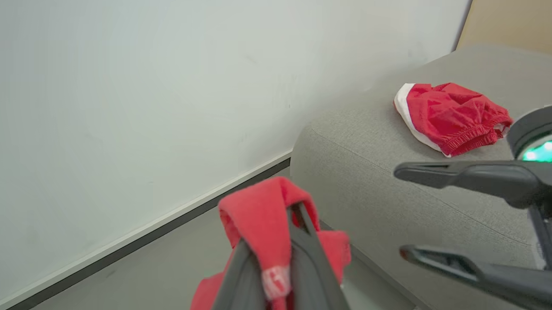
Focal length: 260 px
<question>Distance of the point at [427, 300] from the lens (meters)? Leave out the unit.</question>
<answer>0.503</answer>
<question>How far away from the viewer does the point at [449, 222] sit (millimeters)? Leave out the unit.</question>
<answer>432</answer>
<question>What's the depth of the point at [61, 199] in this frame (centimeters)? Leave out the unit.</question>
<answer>57.0</answer>
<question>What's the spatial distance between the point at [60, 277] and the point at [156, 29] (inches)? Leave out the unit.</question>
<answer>26.2</answer>
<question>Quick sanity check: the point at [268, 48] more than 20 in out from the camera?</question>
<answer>yes</answer>
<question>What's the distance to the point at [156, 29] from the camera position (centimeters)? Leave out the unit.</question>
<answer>55.4</answer>
